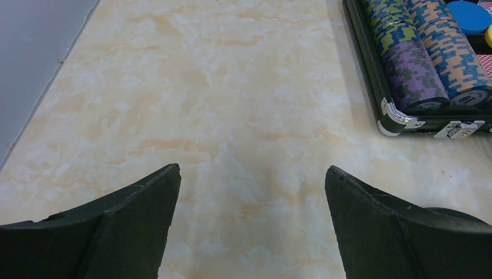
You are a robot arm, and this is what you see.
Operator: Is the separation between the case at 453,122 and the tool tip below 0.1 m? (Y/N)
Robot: N
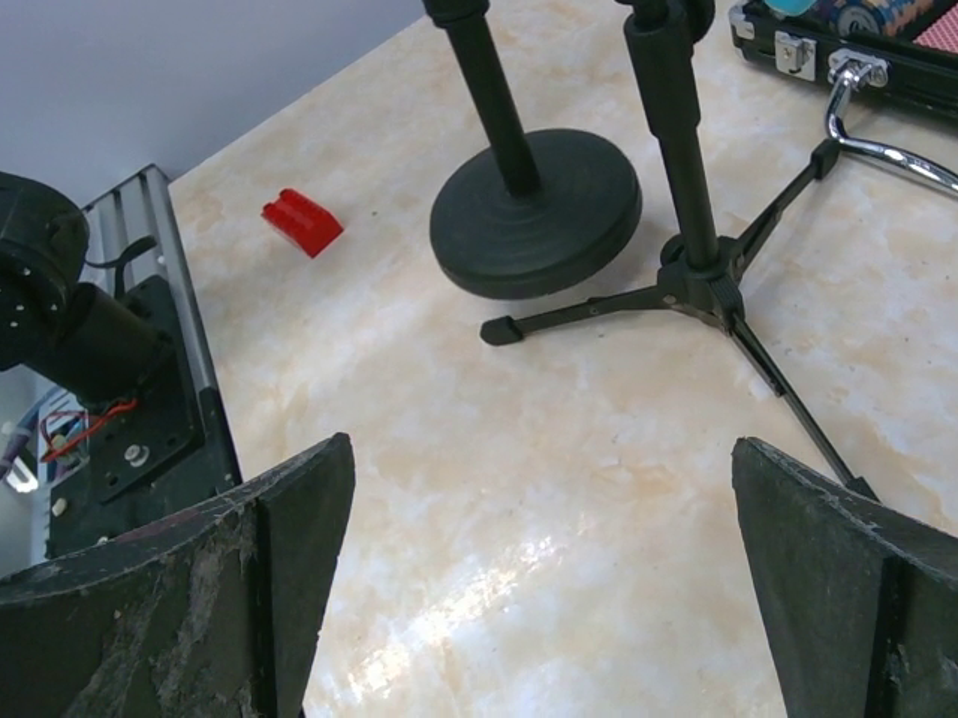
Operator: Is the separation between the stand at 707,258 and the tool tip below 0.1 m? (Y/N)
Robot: N
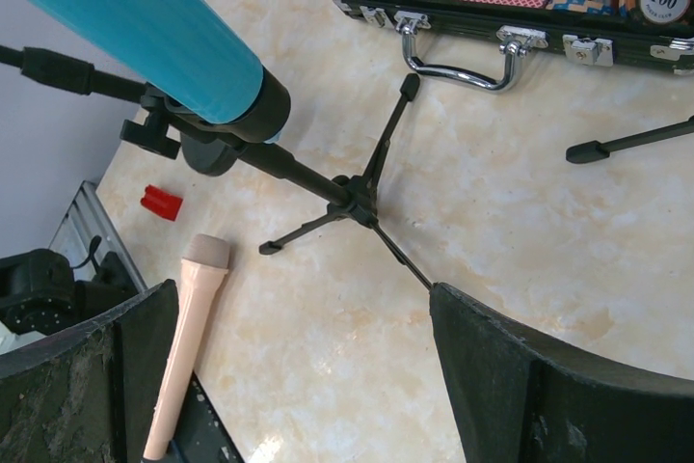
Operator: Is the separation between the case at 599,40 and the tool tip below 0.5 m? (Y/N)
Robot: Y
